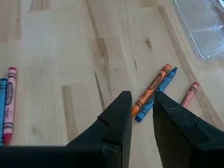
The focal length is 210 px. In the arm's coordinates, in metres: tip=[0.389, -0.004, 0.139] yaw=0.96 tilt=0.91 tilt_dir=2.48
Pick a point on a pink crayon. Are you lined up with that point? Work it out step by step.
Pink crayon: pixel (190, 93)
Spot straight below the gripper: (125, 151)
Gap right in the picture ≈ 0.082 m
Gap up in the picture ≈ 0.072 m
Picture right, in the arm's axes = (cos(yaw), sin(yaw)) = (cos(0.96), sin(0.96)) = (0.574, 0.819)
Picture up, in the arm's axes = (-sin(yaw), cos(yaw)) = (-0.819, 0.574)
Move = gap right × picture right + gap up × picture up = 0.082 × (0.574, 0.819) + 0.072 × (-0.819, 0.574) = (-0.012, 0.108) m
New position = tip + move = (0.389, -0.004) + (-0.012, 0.108) = (0.377, 0.104) m
Length of the move = √((-0.012)² + 0.108²) = 0.109 m
Lined up (within 0.02 m)? 0.109 ≥ 0.02, so no
